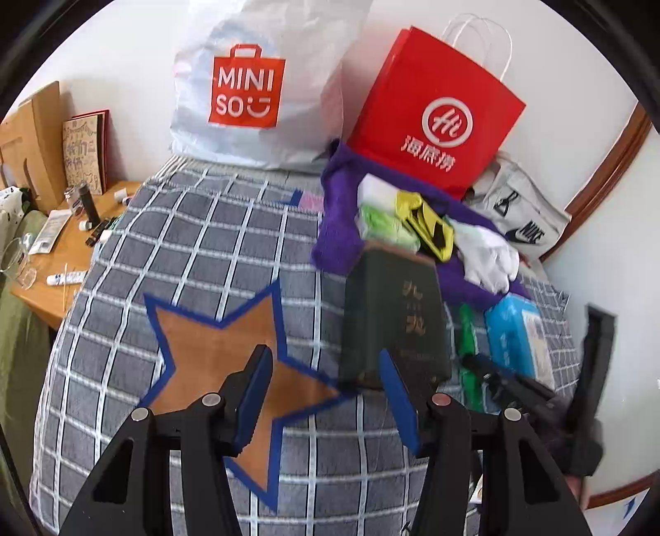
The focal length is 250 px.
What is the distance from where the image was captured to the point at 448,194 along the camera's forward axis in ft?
1.310

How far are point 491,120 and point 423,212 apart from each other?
0.685 ft

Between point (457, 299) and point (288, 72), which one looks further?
point (457, 299)

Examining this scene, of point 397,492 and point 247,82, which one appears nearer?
point 397,492

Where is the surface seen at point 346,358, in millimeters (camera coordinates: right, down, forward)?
(17, 60, 203)

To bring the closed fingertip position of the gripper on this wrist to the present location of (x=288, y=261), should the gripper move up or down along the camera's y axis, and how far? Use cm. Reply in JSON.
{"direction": "up", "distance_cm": 6.1}

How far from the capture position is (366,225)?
0.888 feet

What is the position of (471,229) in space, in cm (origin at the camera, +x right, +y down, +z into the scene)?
(25.1, -9.8, 37.8)

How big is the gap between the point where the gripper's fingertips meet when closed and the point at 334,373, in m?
0.090

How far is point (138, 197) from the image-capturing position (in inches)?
9.04

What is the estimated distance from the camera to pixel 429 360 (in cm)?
17.4

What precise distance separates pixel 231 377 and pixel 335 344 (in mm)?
142

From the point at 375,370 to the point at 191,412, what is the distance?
123 mm

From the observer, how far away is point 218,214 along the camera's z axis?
26.1 cm

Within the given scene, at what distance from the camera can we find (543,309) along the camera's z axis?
412 millimetres

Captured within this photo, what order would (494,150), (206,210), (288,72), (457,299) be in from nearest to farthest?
(288,72), (206,210), (457,299), (494,150)

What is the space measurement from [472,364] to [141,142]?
72.6 centimetres

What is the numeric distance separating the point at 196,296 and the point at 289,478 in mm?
170

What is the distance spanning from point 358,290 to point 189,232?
7.23 inches

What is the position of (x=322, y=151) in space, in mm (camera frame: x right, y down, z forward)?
(-5, -187, 316)

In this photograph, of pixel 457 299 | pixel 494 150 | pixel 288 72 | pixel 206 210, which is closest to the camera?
pixel 288 72

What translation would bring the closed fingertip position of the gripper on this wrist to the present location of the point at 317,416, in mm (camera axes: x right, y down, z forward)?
(-6, 70, 55)

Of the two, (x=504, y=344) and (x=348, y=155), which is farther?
(x=348, y=155)

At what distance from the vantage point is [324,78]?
0.656 feet

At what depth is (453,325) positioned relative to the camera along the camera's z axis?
28.6cm

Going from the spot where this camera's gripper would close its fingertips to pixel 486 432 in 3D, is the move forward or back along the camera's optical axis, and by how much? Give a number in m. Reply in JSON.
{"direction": "back", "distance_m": 0.069}

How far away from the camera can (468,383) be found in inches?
9.45
